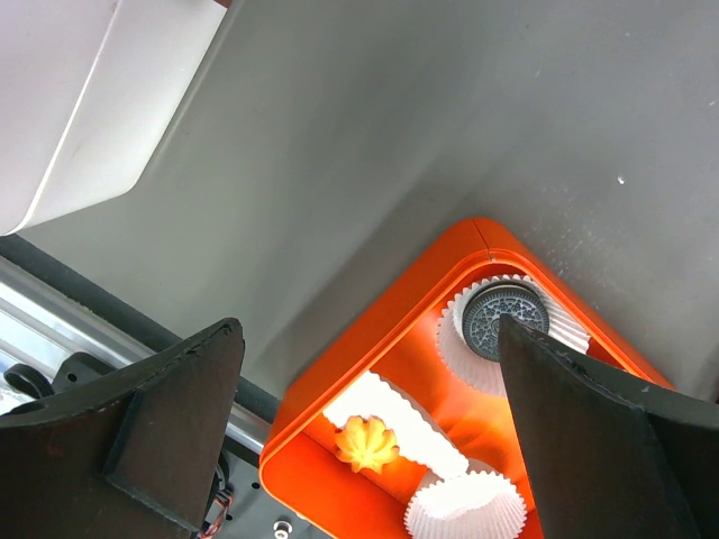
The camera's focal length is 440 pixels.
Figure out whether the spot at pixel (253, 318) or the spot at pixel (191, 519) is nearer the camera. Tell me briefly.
Closer: the spot at pixel (191, 519)
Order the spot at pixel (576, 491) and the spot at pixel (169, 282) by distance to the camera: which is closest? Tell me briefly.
The spot at pixel (576, 491) is closer.
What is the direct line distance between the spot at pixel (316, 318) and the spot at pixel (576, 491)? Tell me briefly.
Estimated: 185 mm.
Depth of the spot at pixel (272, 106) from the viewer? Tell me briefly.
The camera is 218 mm from the spot at pixel (272, 106).
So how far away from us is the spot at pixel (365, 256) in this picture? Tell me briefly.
Estimated at 243 mm.
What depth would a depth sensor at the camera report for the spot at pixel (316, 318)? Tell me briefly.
It's about 260 mm away.
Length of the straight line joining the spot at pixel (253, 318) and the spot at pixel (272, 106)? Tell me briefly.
It comes to 121 mm.
